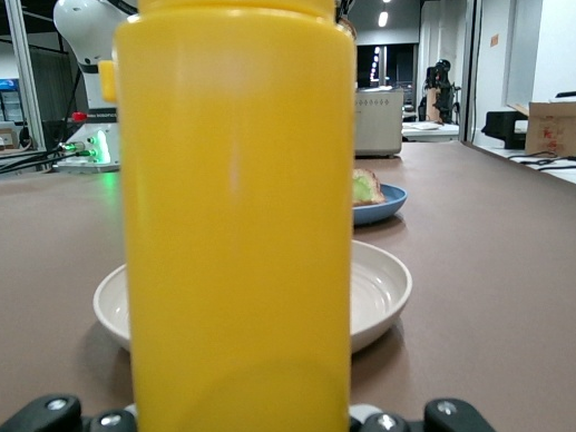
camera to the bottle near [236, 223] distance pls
7.5 cm
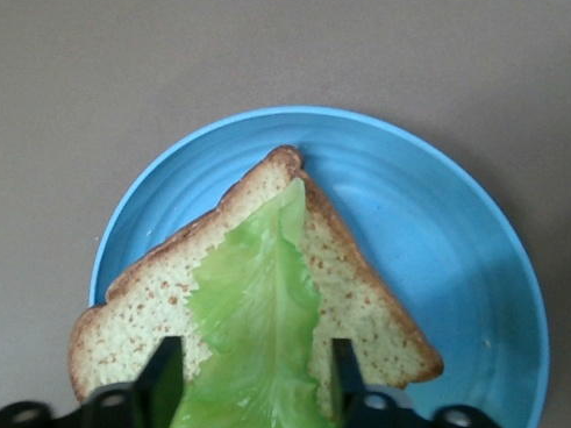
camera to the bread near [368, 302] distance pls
18.8 cm
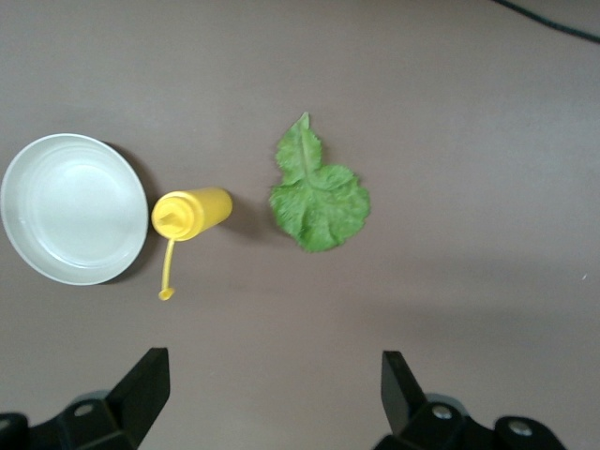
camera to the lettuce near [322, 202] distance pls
45.9 cm
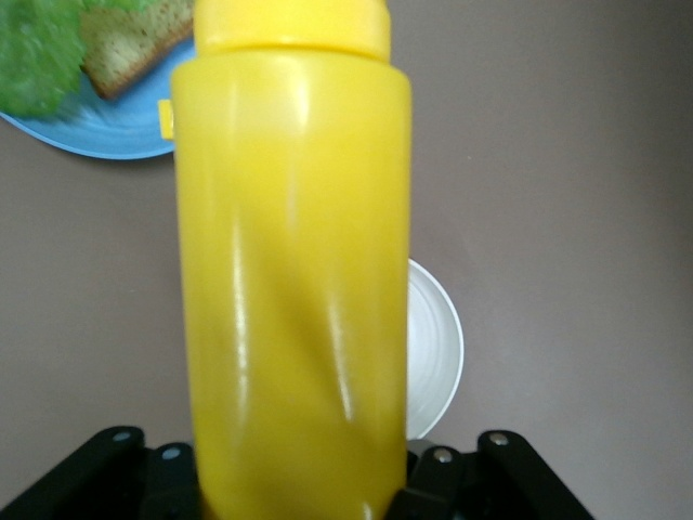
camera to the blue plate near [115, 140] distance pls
27.4 cm
